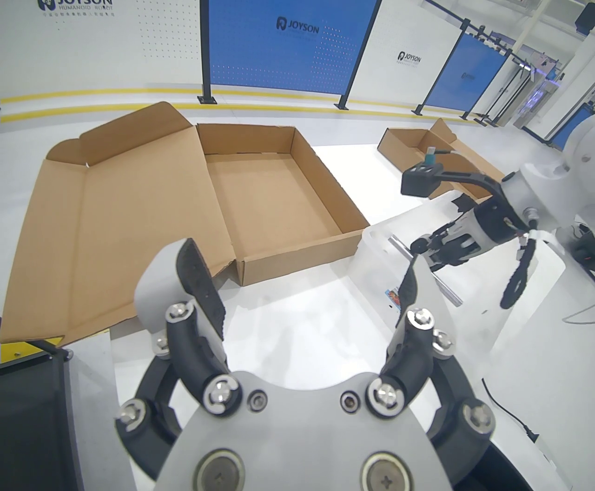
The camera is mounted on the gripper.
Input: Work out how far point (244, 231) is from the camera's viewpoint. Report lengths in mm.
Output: 369 mm
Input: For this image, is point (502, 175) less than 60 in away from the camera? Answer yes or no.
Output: Yes
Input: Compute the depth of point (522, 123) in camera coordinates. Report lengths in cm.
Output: 390.4 cm
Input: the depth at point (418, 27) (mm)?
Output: 2091 mm
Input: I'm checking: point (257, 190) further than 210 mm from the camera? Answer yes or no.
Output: Yes
